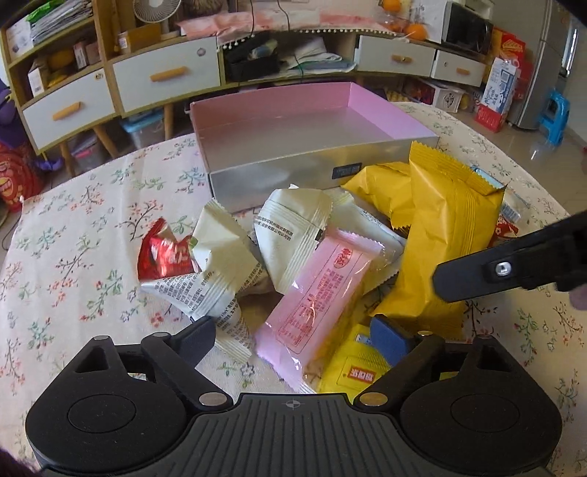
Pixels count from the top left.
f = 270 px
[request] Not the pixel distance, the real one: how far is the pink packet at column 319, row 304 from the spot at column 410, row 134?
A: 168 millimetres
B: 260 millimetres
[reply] B: 260 millimetres
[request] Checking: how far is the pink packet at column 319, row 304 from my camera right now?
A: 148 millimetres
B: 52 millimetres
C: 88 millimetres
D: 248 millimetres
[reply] A: 148 millimetres
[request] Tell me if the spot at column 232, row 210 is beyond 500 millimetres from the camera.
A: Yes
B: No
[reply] B: No
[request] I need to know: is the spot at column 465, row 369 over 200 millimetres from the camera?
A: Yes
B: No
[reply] B: No
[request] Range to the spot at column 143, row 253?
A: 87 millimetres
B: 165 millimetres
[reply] B: 165 millimetres
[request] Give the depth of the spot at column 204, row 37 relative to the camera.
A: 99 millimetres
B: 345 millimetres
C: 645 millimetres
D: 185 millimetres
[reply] C: 645 millimetres
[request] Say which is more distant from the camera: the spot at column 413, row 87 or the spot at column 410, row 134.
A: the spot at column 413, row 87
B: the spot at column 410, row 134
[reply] A: the spot at column 413, row 87
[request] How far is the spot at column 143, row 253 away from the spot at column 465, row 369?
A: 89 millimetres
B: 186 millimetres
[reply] B: 186 millimetres
